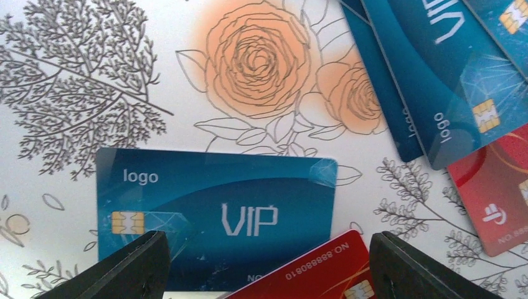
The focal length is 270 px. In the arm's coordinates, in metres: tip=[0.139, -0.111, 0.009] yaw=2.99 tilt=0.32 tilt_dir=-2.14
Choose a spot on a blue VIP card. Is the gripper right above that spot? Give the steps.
Blue VIP card: pixel (241, 207)
Spot straight below the gripper: (267, 237)
Error right in the image ≈ -0.009 m
Error up in the image ≈ 0.012 m
Image right, in the arm's axes = (cos(yaw), sin(yaw)) = (cos(2.99), sin(2.99)) = (-0.989, 0.151)
Image up, in the arm's axes = (-sin(yaw), cos(yaw)) = (-0.151, -0.989)
Move = error right × image right + error up × image up = -0.009 × (-0.989, 0.151) + 0.012 × (-0.151, -0.989) = (0.007, -0.013) m
Goal = tip + move = (0.139, -0.111) + (0.007, -0.013) = (0.146, -0.124) m
Length of the move = √(0.007² + (-0.013)²) = 0.015 m
Lined up (within 0.02 m)? 0.015 < 0.02, so yes
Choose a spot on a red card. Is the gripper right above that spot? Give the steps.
Red card: pixel (490, 172)
Spot straight below the gripper: (267, 237)
Error right in the image ≈ 0.089 m
Error up in the image ≈ 0.022 m
Image right, in the arm's axes = (cos(yaw), sin(yaw)) = (cos(2.99), sin(2.99)) = (-0.989, 0.151)
Image up, in the arm's axes = (-sin(yaw), cos(yaw)) = (-0.151, -0.989)
Move = error right × image right + error up × image up = 0.089 × (-0.989, 0.151) + 0.022 × (-0.151, -0.989) = (-0.091, -0.008) m
Goal = tip + move = (0.139, -0.111) + (-0.091, -0.008) = (0.048, -0.119) m
Length of the move = √((-0.091)² + (-0.008)²) = 0.091 m
Lined up (within 0.02 m)? 0.091 ≥ 0.02, so no
